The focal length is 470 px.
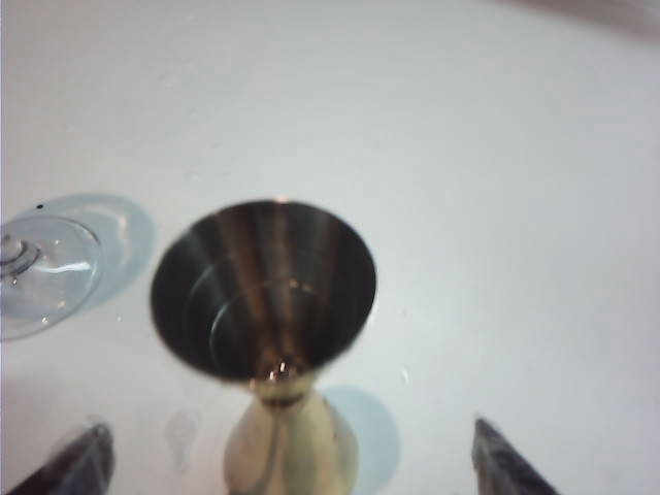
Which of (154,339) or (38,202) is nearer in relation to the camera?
(154,339)

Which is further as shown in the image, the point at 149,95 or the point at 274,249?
the point at 149,95

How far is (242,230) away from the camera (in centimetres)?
9.8

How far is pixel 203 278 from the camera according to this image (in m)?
0.096

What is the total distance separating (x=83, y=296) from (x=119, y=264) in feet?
0.077

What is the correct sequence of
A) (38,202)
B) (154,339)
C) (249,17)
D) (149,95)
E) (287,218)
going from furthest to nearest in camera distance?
1. (249,17)
2. (149,95)
3. (38,202)
4. (154,339)
5. (287,218)

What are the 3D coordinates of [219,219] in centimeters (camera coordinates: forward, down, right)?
(9.5, -0.5, -2.4)

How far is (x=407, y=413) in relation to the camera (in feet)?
0.653

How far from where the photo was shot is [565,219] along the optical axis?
0.275 m

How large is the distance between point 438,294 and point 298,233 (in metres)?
0.153

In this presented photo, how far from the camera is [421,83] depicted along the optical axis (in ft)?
1.180

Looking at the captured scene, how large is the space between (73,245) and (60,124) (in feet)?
0.369

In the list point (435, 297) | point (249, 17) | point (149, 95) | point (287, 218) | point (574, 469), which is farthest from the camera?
point (249, 17)

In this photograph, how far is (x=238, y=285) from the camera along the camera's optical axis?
0.335 feet

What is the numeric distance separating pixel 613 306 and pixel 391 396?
126 millimetres

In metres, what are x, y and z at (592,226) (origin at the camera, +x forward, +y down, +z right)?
(0.272, -0.011, 0.148)

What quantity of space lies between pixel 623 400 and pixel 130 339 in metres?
0.221

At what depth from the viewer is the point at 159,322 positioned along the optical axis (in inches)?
3.30

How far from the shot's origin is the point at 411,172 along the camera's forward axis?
29.5 centimetres

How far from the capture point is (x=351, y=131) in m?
0.317

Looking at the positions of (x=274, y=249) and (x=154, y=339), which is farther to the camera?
(x=154, y=339)

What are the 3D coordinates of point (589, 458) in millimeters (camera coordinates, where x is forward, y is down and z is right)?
(191, 86, 103)

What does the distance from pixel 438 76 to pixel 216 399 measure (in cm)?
28.9
